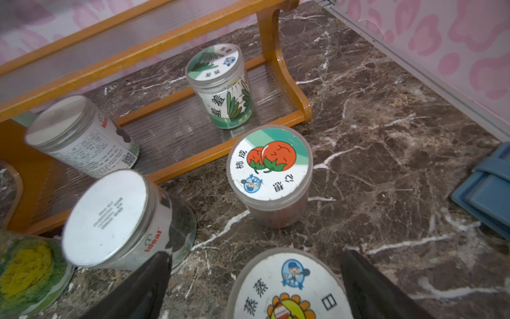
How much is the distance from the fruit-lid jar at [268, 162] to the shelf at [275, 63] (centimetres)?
21.7
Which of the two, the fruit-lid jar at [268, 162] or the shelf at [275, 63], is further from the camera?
shelf
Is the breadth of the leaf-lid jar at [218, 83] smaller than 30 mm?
No.
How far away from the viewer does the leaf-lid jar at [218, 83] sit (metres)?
0.236
